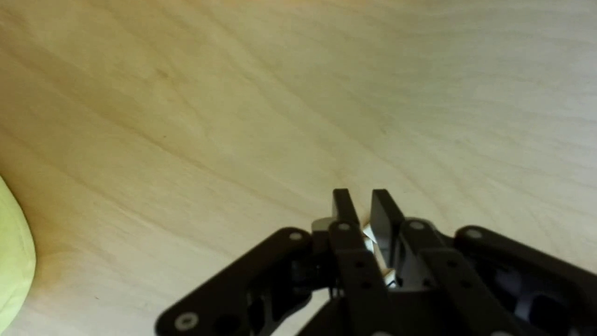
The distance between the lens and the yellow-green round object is 0.228 metres.
